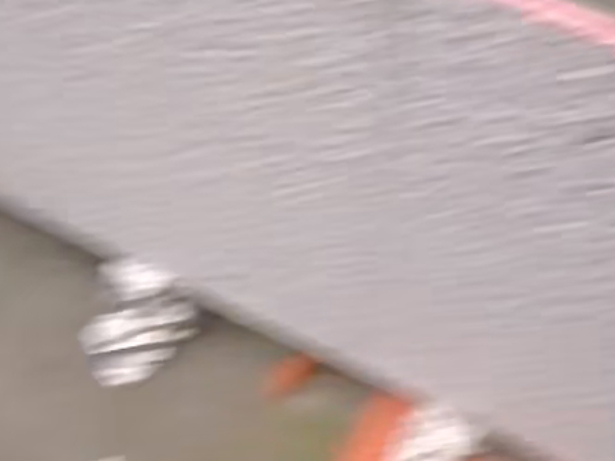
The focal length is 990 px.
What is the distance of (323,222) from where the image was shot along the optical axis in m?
0.456

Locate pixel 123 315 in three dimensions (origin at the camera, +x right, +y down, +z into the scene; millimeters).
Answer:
(-113, 52, 608)

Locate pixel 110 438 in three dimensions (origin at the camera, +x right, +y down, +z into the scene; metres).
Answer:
(-0.122, 0.128, 0.607)

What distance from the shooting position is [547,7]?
299 millimetres

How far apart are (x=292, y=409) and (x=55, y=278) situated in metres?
0.180

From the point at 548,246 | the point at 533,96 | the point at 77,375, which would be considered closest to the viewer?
the point at 533,96

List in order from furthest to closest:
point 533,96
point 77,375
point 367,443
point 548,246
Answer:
point 77,375
point 367,443
point 548,246
point 533,96

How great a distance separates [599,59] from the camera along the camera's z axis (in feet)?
0.991

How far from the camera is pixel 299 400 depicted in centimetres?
60.6

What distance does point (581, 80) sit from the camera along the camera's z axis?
12.40 inches

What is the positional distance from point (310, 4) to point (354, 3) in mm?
19

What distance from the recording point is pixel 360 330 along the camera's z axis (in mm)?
535

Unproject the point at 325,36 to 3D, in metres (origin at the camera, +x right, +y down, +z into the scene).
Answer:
(0.006, -0.069, 0.356)

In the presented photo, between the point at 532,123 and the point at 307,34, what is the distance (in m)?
0.086

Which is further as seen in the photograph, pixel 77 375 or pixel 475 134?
pixel 77 375

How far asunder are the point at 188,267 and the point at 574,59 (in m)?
0.310

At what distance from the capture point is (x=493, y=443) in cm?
54.3

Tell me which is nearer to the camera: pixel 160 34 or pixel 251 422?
pixel 160 34

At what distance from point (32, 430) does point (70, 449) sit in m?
0.027

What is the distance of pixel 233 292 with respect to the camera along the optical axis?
0.565 m

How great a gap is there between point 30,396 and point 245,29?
0.339 m

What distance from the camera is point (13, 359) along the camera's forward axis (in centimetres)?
62.9

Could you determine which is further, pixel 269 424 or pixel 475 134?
pixel 269 424
